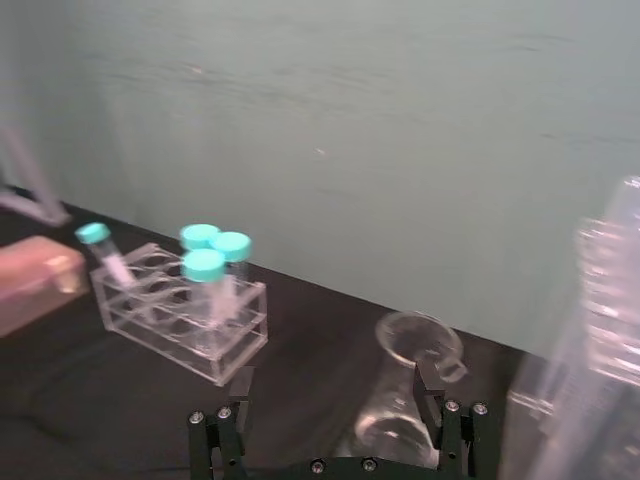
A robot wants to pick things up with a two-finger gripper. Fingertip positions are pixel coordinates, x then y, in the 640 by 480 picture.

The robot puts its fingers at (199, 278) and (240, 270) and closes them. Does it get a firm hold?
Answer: No

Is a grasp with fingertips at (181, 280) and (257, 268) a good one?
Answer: Yes

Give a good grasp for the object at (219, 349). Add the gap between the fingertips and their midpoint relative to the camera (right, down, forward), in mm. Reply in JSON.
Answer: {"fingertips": [[176, 281], [263, 271]], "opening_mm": 78, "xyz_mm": [-89, 32, 360]}

